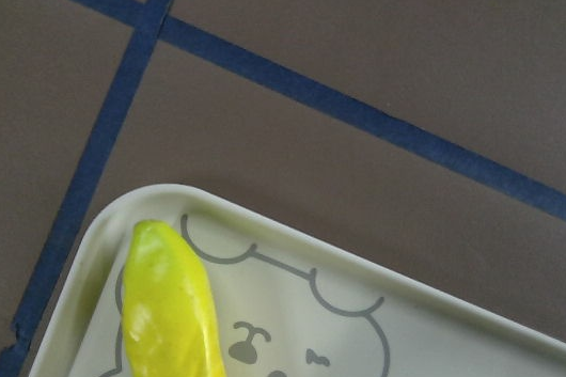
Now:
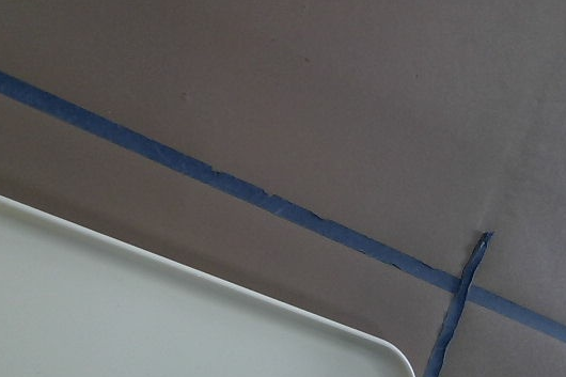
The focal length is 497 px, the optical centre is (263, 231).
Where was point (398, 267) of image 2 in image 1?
out of view
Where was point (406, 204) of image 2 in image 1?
out of view
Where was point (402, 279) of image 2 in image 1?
out of view
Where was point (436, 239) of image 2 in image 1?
out of view
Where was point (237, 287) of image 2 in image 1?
out of view
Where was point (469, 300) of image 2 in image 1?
out of view
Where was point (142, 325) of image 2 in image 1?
out of view
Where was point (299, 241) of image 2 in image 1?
out of view
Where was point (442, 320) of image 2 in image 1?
out of view
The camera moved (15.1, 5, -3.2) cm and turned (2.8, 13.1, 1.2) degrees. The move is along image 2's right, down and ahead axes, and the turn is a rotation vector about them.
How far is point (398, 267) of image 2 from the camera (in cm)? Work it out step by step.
In image 1: out of view, so can't triangulate
Depth ~ 29.1 cm
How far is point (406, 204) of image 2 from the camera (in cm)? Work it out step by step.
In image 1: out of view, so can't triangulate
Depth ~ 29.2 cm
